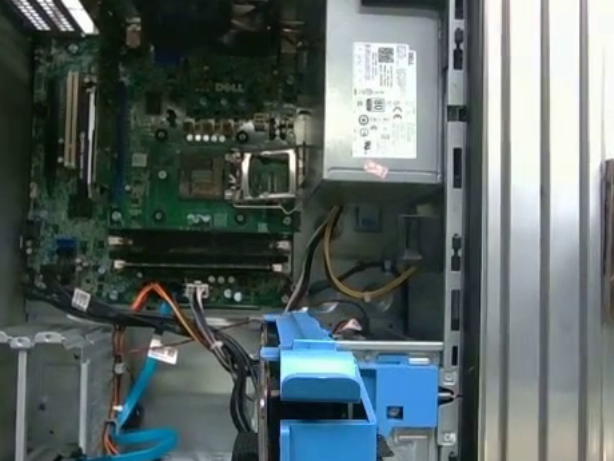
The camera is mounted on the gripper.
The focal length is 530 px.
<question>Relative to the camera, is the spot at pixel x=419, y=54 farther off than the spot at pixel x=304, y=412?</question>
<answer>yes</answer>
<question>Work out which of the spot at pixel x=40, y=297 and the spot at pixel x=570, y=207 is closer to the camera.</question>
<answer>the spot at pixel x=40, y=297</answer>
<question>I need to know if the spot at pixel x=272, y=124 is closer than 300 millimetres to the camera.</question>
<answer>no</answer>
<question>What's the distance to the spot at pixel x=362, y=235 from the camera position?</question>
<answer>506 millimetres</answer>
<question>Tell me the distance between the camera and the spot at pixel x=139, y=309.</question>
<answer>430 millimetres</answer>
